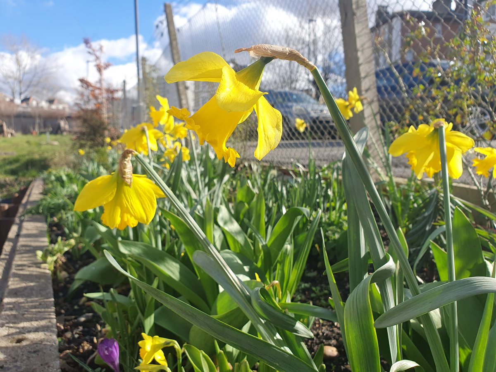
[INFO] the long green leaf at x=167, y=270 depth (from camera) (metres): 0.62
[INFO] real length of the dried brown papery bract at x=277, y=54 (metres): 0.05
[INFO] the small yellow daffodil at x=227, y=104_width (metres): 0.08
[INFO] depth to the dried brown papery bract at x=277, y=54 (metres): 0.35
